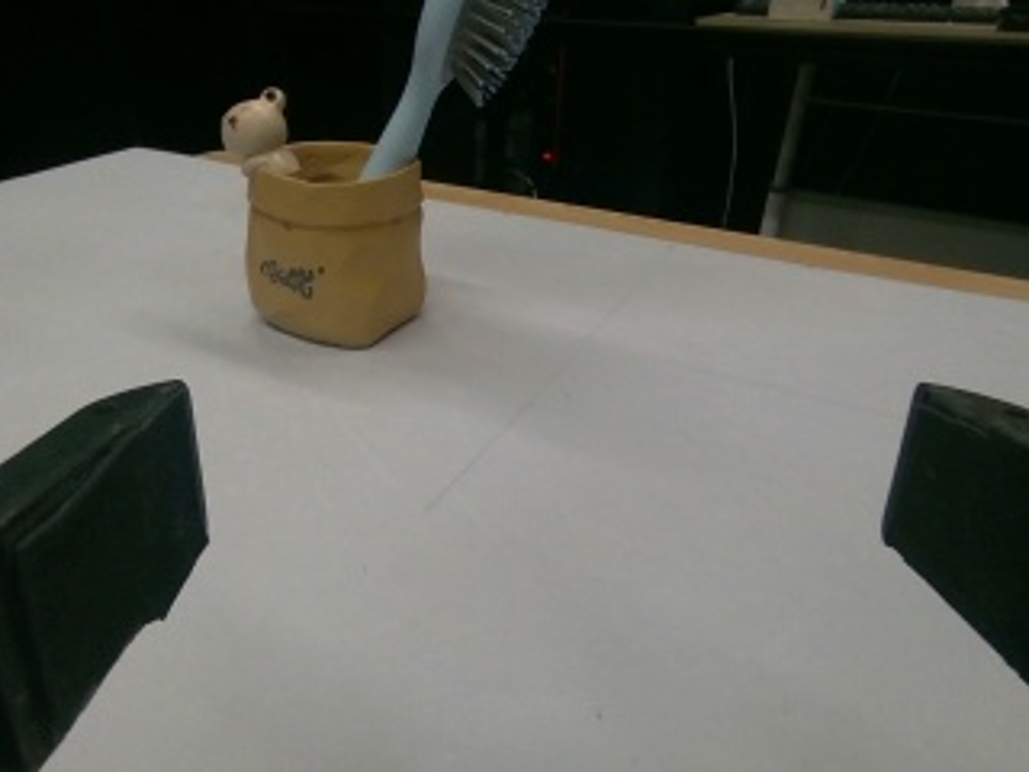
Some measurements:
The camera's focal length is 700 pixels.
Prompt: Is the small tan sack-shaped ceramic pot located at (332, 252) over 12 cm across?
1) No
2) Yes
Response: 1) No

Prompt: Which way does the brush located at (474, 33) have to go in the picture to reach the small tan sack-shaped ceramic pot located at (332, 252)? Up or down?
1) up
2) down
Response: 2) down

